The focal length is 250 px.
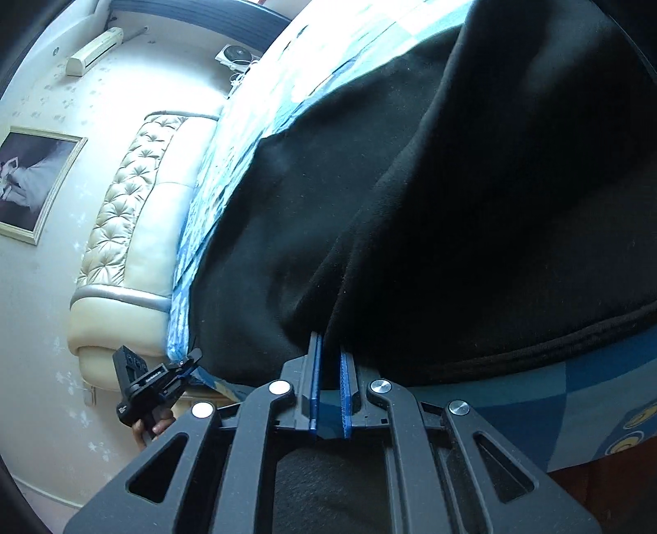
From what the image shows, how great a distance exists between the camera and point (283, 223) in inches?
8.01

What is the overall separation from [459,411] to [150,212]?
137.4 centimetres

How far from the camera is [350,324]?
0.118m

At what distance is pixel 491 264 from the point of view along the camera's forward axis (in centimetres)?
8.9

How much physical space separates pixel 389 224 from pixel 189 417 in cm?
10.1

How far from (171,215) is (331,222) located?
121.7cm

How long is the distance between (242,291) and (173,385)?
0.747ft

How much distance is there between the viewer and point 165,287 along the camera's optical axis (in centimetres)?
93.8

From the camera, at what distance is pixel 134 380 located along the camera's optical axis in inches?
9.91

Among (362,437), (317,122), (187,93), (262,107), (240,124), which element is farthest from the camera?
(187,93)

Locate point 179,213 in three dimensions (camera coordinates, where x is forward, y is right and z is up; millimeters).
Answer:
(1067, -761, 312)

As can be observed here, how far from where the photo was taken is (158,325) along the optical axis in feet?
2.868

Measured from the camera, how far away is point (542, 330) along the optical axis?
6.8 centimetres

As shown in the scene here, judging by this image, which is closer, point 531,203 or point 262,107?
point 531,203

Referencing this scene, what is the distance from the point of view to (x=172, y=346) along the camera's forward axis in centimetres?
75.4

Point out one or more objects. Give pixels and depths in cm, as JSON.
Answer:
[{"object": "cream tufted headboard", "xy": [122, 222], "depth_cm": 91.4}, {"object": "pants", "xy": [472, 214], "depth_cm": 9.3}]

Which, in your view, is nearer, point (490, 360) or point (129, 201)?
point (490, 360)

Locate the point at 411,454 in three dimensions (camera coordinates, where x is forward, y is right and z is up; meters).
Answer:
(0.049, 0.020, -0.045)
